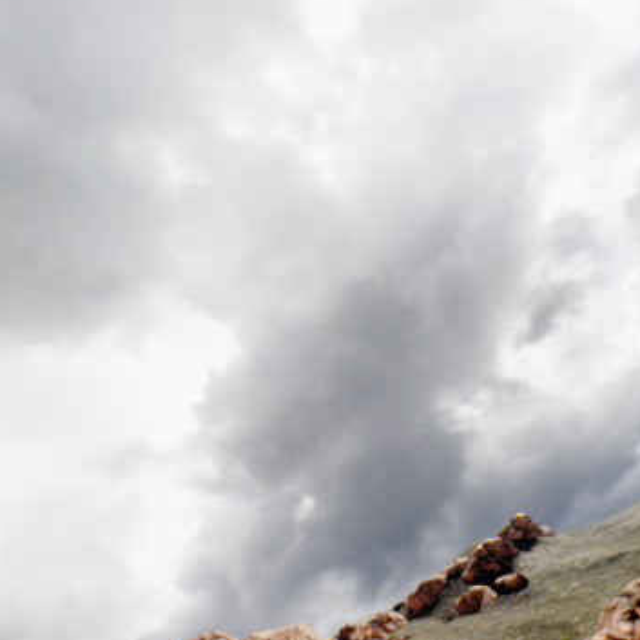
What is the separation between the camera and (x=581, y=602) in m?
70.4

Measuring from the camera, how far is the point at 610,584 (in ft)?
237

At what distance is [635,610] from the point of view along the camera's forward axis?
4624 cm

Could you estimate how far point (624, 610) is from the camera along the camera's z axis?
155 ft

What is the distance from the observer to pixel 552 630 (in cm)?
6587

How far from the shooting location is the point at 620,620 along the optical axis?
46.5 m
